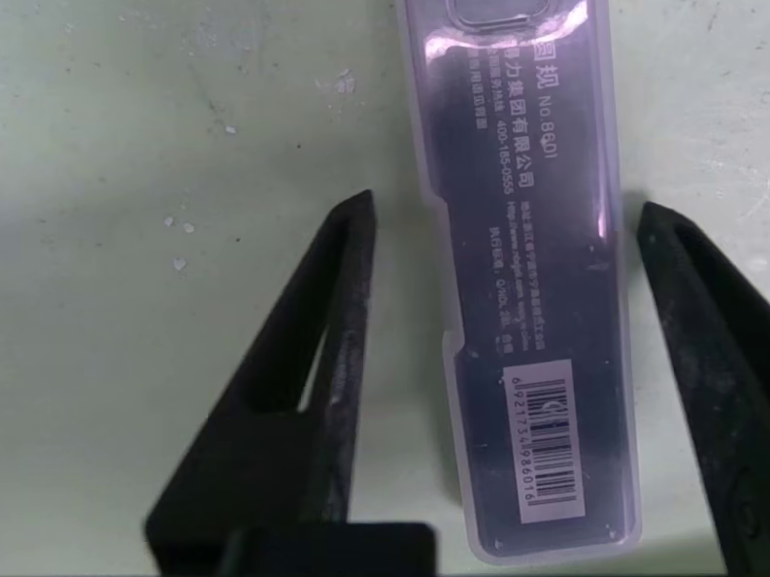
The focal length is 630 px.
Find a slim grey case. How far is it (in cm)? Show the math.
Location: (514, 279)
Edge pixels: (447, 233), (620, 220)
Span in pixels = sqrt((620 - 447)^2 + (233 - 220)^2) = 173 px
True span: about 3.2 cm
Distance = focal length * true span / span in pixels = 630 * 3.2 / 173 = 11.7 cm
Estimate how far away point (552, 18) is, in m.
0.107
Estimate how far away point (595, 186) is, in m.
0.113
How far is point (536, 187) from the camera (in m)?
0.112
